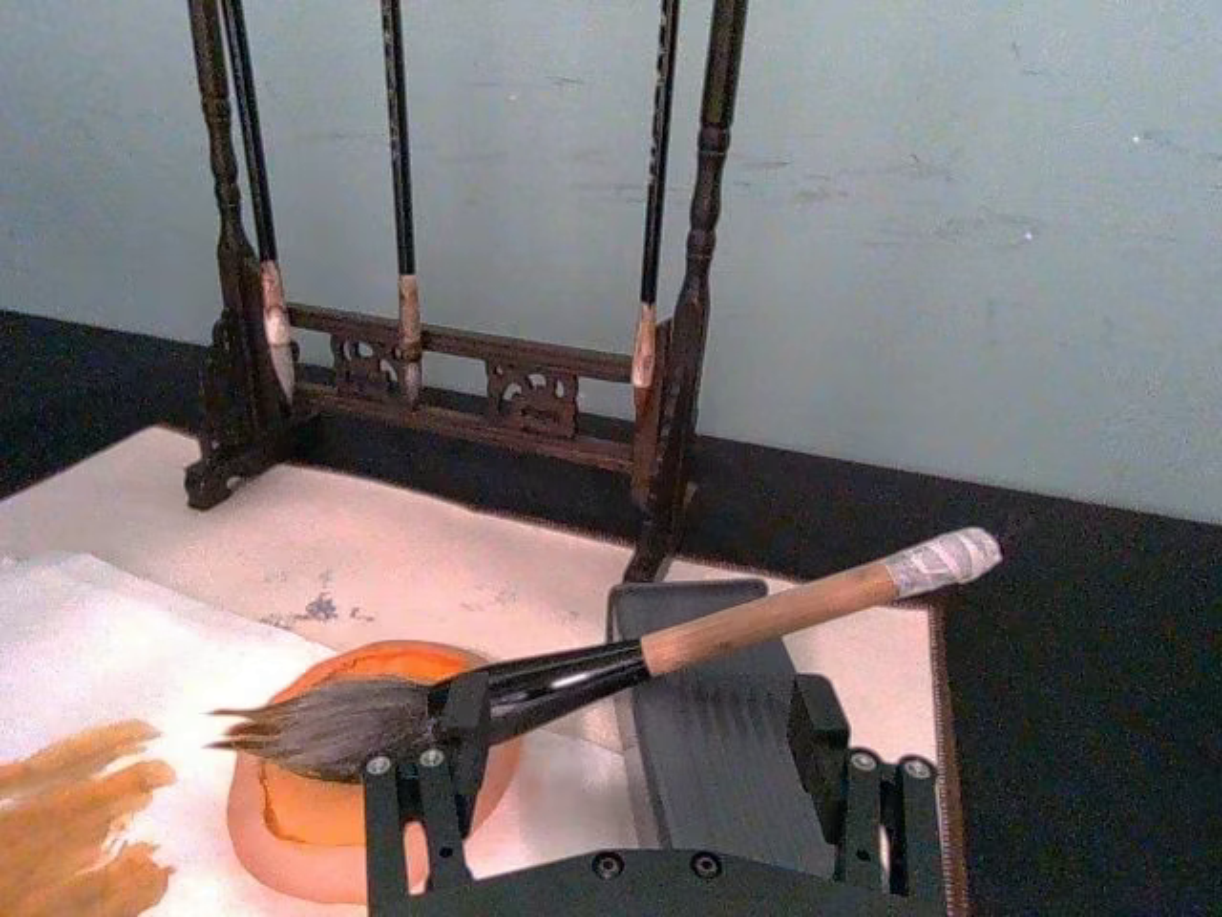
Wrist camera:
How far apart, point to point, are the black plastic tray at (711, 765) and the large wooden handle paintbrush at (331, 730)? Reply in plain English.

5.1 inches

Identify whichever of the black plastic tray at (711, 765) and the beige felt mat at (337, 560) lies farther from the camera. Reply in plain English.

Farther: the beige felt mat

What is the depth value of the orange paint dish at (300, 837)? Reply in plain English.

Somewhere near 9.2 inches.

